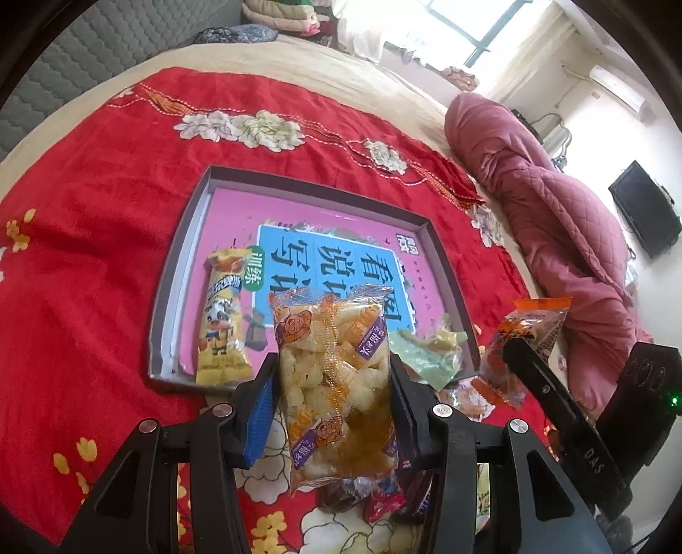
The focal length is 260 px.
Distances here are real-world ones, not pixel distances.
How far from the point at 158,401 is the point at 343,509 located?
15.3 cm

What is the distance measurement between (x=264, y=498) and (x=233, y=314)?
13.9cm

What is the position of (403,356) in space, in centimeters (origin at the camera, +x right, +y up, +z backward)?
(6.2, -5.9, -23.1)

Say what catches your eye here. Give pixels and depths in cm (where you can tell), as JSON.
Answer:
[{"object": "red blanket", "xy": [106, 221]}, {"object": "shallow box", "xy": [170, 272], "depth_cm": 17.6}]

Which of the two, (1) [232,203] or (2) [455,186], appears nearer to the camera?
(1) [232,203]

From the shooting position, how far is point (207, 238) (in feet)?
0.749

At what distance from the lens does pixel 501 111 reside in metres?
0.540

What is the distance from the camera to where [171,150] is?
0.843 feet

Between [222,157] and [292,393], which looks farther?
[222,157]

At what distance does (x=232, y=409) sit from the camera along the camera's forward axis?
0.076 m

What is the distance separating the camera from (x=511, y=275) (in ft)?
1.507

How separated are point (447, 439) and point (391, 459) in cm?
4.9

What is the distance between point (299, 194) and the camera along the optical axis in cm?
29.5

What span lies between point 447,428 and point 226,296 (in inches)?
6.50

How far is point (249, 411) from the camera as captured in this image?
3.01 inches

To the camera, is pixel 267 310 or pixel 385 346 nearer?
pixel 385 346

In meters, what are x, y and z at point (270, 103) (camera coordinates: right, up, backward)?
(-0.123, 0.356, -0.393)

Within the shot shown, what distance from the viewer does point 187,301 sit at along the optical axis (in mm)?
190
